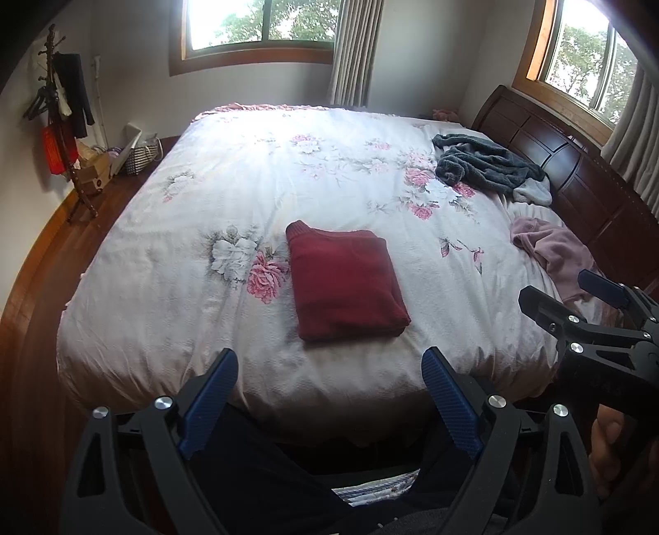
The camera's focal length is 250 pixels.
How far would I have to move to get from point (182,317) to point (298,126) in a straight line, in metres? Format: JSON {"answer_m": 1.22}
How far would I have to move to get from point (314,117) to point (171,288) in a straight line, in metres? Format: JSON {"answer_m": 1.33}
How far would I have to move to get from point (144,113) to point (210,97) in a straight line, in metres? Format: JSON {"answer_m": 0.75}
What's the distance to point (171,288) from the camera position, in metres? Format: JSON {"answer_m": 0.52}
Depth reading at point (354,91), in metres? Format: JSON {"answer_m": 1.61}
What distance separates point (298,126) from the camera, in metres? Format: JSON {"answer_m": 1.23}
